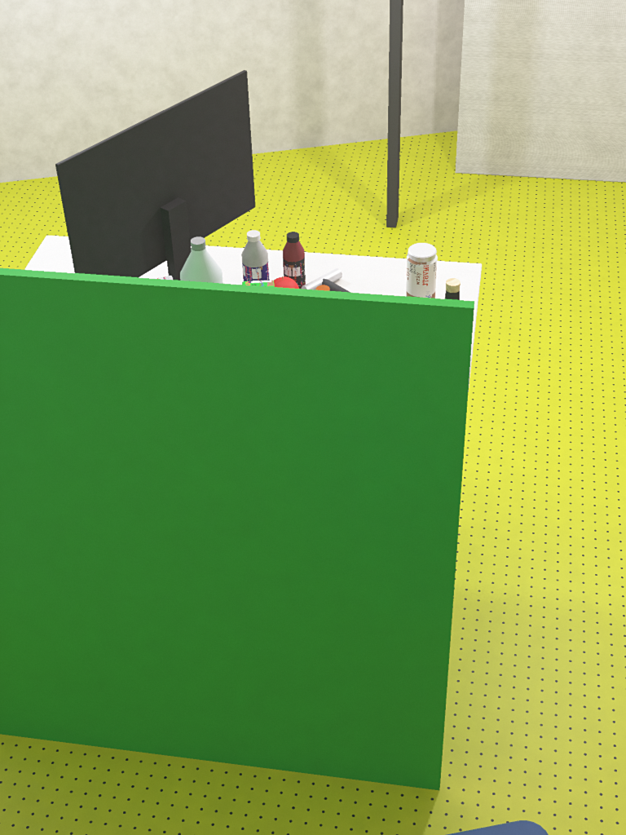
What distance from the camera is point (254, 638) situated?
7.981 feet

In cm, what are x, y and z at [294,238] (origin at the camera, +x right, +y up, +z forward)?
(-4.2, 41.3, 277.6)

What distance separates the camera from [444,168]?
4.90 m

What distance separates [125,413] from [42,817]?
3.479 feet

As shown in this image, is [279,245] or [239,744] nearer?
[239,744]

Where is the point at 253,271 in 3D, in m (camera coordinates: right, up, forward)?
(-0.135, 0.335, 2.755)

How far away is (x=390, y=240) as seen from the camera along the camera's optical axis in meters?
4.47

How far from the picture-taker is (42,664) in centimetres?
260.7

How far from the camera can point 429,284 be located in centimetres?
274.5

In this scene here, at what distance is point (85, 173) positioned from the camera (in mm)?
2409

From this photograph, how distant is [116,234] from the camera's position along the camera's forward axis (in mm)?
2546

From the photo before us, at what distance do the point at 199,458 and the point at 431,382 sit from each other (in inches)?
18.06

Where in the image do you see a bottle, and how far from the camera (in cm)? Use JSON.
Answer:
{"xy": [294, 259], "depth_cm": 279.9}

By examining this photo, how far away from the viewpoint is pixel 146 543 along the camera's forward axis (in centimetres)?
230.8

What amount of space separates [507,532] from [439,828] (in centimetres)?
93.3

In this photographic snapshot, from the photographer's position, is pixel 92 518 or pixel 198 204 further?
pixel 198 204

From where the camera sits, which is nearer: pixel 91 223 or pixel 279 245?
pixel 91 223

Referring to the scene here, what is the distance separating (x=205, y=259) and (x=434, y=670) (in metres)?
0.95
